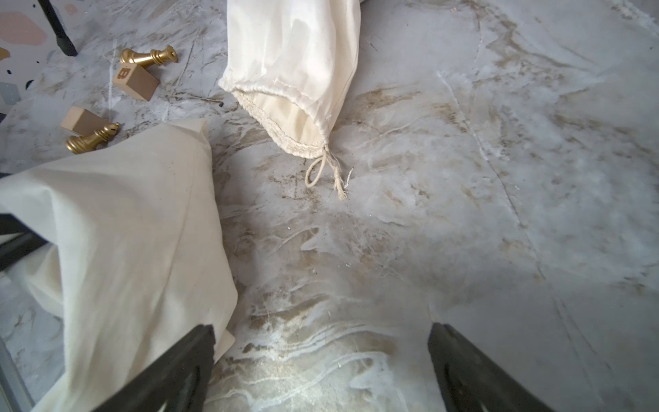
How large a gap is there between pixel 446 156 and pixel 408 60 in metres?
0.10

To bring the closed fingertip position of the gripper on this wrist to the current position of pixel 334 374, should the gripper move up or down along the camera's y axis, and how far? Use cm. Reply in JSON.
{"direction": "down", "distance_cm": 5.8}

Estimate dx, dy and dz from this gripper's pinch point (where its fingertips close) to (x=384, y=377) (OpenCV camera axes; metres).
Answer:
(0.039, 0.054, 0.054)

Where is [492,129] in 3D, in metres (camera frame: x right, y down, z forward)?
(0.128, -0.053, 0.175)

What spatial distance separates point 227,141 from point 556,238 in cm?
28.3

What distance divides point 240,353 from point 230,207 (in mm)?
116

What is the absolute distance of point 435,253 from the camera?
162 mm

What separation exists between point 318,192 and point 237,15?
0.530 feet

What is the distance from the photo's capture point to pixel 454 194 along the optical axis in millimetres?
169

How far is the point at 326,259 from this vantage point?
0.18 metres

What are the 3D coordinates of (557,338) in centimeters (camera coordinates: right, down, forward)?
(13.4, 7.2, 13.2)

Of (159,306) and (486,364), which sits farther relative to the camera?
(159,306)

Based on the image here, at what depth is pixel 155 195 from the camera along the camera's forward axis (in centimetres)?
16.4

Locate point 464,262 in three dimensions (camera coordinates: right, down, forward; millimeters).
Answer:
(95, 36, 156)

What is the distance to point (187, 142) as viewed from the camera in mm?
194

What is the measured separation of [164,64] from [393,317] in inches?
15.89

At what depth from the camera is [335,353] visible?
0.529 ft

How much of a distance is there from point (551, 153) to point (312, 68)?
0.18m

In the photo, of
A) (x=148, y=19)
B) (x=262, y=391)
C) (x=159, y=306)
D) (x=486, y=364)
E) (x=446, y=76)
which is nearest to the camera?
(x=486, y=364)

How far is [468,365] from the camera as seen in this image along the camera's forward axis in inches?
2.91

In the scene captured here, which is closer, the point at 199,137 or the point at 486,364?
the point at 486,364

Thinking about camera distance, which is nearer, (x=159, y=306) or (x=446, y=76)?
(x=159, y=306)

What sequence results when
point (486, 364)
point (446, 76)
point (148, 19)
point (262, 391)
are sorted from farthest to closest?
point (148, 19) > point (446, 76) > point (262, 391) > point (486, 364)

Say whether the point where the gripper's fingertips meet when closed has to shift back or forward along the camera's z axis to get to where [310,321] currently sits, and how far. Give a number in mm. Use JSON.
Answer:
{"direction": "forward", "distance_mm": 77}

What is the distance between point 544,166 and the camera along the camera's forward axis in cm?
15.8

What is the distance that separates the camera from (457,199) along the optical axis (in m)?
0.17

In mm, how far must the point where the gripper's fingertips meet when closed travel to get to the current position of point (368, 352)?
80
